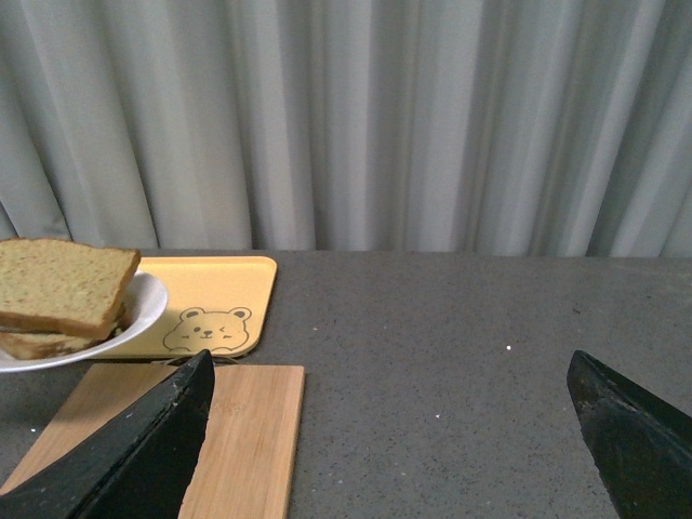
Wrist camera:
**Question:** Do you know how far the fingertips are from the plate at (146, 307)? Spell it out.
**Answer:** Forty centimetres.

